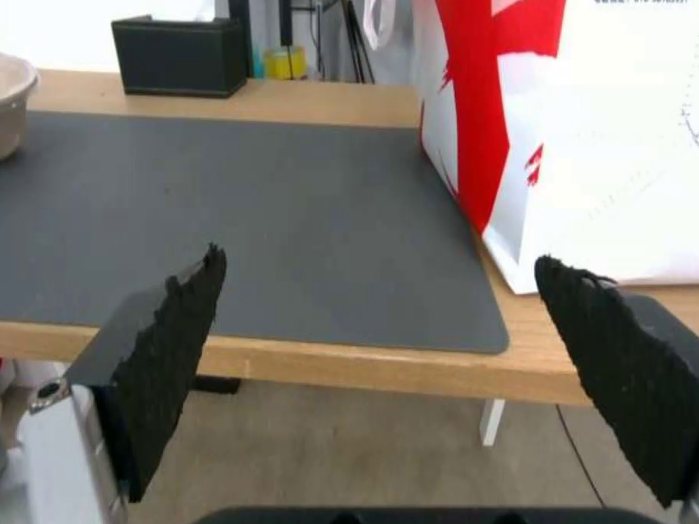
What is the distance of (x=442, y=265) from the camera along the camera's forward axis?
1.139ft

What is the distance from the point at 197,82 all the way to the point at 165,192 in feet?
1.10

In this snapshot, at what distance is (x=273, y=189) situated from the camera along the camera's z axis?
0.44 m

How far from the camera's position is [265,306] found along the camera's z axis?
0.994ft

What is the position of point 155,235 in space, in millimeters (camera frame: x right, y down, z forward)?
(-189, -19, 367)

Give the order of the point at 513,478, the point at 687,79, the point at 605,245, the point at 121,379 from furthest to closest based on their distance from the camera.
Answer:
1. the point at 513,478
2. the point at 605,245
3. the point at 687,79
4. the point at 121,379

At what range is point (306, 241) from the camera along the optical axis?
14.48 inches

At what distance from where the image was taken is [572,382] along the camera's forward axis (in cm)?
27.6

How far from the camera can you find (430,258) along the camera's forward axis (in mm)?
353

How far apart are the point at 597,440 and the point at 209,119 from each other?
4.287ft

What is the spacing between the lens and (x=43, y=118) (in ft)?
1.96

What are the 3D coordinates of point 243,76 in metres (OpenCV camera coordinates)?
(-0.219, -0.290, 0.786)

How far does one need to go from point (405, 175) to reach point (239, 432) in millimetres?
938

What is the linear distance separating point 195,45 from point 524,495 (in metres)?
1.16

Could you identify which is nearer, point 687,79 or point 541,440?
point 687,79

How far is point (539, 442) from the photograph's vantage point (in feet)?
3.86

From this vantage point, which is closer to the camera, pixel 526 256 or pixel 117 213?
pixel 526 256

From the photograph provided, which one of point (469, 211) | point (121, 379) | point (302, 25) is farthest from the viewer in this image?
point (302, 25)

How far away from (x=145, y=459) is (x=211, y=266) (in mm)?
46

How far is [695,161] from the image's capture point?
0.27 m

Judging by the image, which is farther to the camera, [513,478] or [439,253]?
[513,478]

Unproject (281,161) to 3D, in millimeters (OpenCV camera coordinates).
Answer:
(-90, -101, 503)

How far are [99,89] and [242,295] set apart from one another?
64.3 cm
